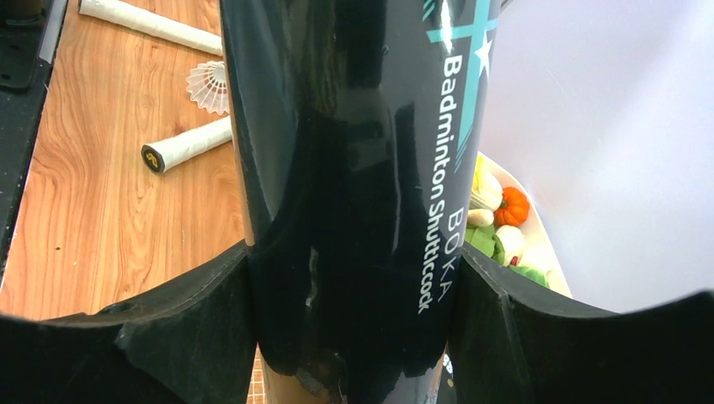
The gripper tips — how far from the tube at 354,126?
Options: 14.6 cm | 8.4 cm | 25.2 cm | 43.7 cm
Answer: 8.4 cm
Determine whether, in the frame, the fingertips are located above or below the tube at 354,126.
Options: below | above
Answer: below
